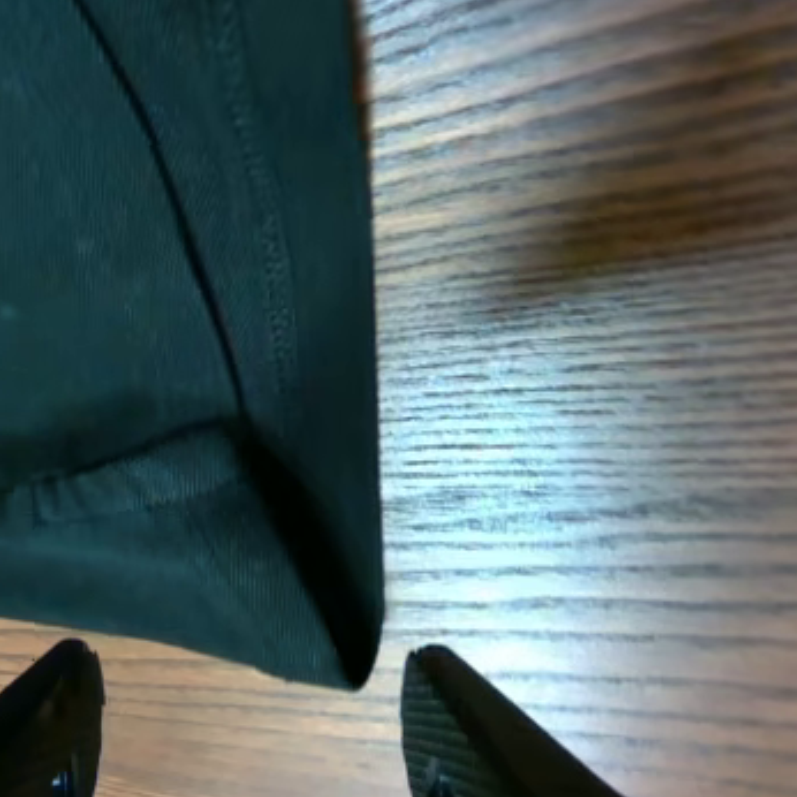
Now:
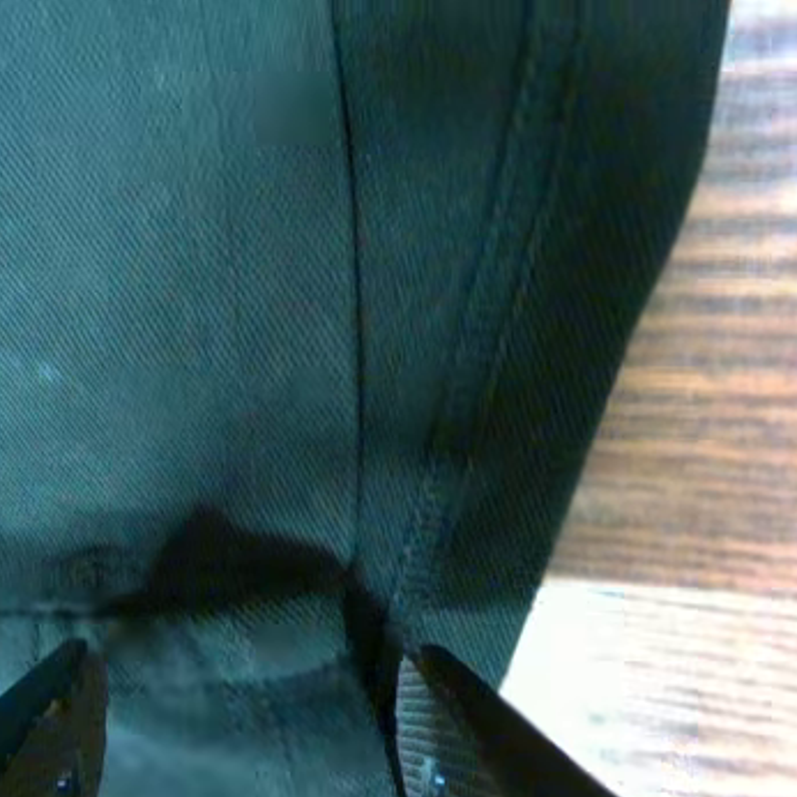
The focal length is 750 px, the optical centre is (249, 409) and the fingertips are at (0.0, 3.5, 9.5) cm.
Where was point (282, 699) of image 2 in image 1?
[199, 509]
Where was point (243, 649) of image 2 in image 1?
[168, 479]
